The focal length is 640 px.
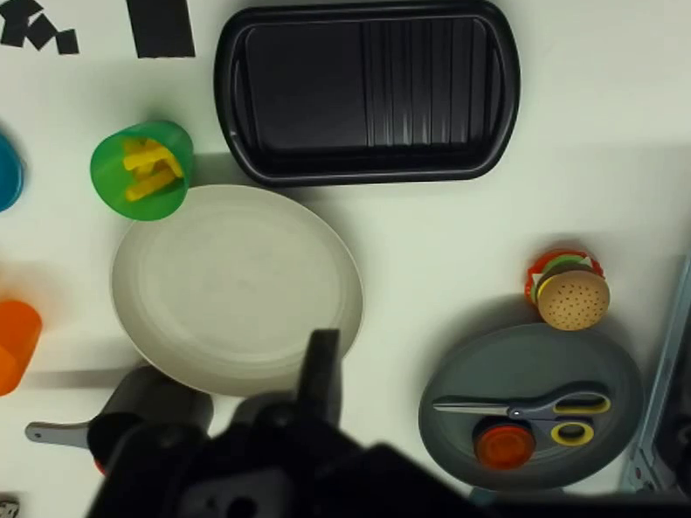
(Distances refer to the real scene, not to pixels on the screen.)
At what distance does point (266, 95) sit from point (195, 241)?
0.169 m

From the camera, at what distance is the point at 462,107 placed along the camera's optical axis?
1.843 ft

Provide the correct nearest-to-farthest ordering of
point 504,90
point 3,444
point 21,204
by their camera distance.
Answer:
point 504,90 → point 21,204 → point 3,444

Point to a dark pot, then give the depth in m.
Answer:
[162,398], 0.678 m

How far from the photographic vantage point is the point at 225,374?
70.5 centimetres

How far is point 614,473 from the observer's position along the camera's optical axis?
766 millimetres

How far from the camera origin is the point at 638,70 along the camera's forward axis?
543mm

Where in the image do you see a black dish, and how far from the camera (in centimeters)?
[367,93], 56.2 centimeters

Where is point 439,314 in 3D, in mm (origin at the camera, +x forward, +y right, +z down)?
(678, 101, 60)

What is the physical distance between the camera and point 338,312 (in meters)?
0.671

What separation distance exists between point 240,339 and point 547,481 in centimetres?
40.0

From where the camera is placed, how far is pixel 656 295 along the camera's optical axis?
0.652 meters

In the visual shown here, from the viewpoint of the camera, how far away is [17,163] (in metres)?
0.614

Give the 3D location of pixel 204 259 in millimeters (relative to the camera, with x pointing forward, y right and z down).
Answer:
(656, -141, 1)

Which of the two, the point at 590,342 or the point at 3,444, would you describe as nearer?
the point at 590,342

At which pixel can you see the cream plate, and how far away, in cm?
(236,288), 67.0 cm

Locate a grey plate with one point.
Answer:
(533, 347)

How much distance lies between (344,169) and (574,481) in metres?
0.470

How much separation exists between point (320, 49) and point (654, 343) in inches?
18.48

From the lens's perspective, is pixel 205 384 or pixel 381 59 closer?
pixel 381 59

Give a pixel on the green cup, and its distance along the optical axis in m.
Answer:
(109, 172), 0.548 m

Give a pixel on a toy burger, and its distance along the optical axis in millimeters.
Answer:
[568, 288], 589 millimeters

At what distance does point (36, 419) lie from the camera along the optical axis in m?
0.776
